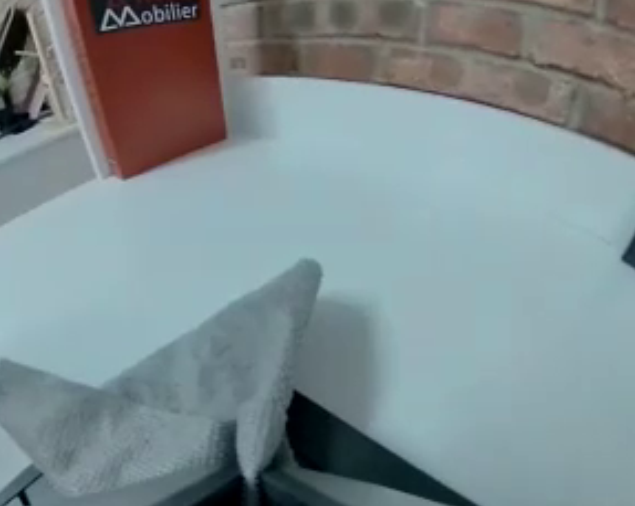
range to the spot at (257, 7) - 19in
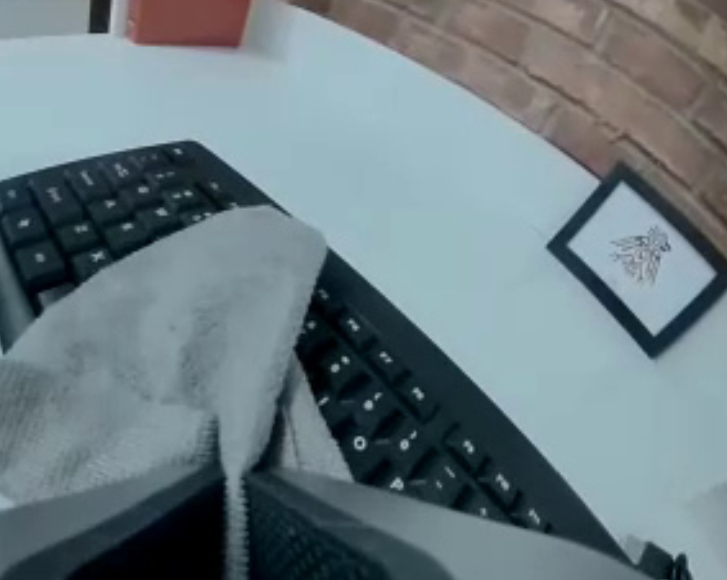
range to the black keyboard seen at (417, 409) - 6in
